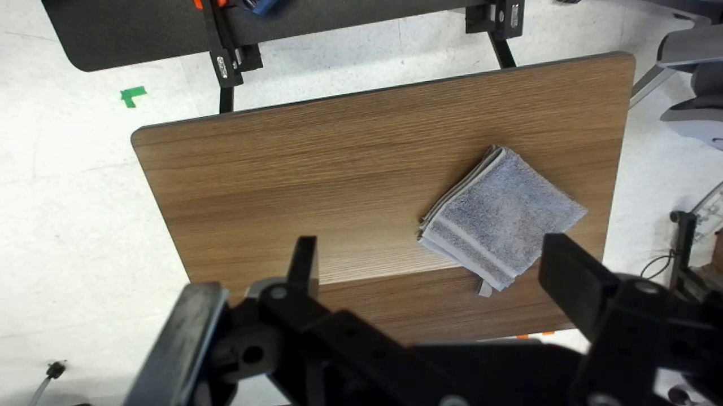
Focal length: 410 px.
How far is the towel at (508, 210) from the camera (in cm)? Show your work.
Physical span ≈ 17.2 cm
Endpoints: (456, 262), (542, 177)
Span in the image = sqrt((542 - 456)^2 + (262 - 177)^2) = 121 px
Distance = focal length * physical span / span in the image = 410 * 17.2 / 121 = 58.3 cm
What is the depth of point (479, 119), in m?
0.547
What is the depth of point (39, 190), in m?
1.370
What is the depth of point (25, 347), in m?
1.698
